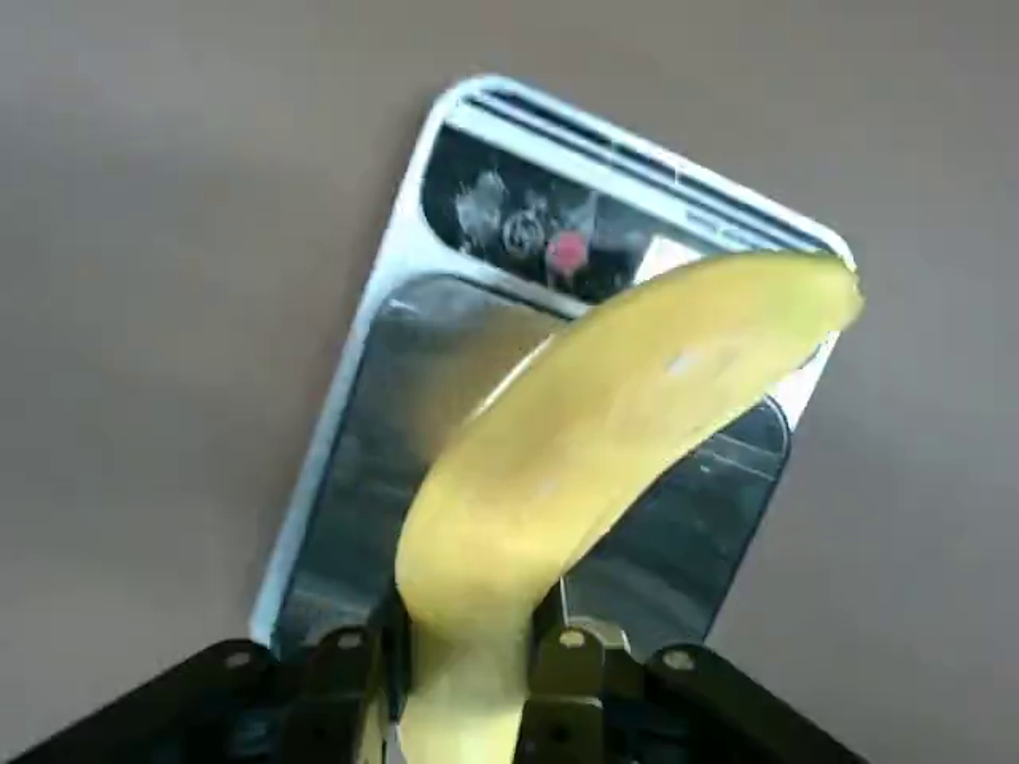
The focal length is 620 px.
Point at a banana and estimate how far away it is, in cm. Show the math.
Location: (597, 430)
Opposite edges: (413, 685), (747, 253)
Apparent size = sqrt((747 - 413)^2 + (685 - 253)^2) = 546 px
Real size: about 11.2 cm
Depth = focal length * real size / apparent size = 620 * 11.2 / 546 = 12.7 cm
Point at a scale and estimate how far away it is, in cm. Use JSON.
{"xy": [343, 534], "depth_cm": 20.8}
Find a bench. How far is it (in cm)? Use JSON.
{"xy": [144, 350], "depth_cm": 19.5}
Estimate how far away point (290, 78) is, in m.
0.184
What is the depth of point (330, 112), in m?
0.187
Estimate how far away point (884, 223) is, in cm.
22.0
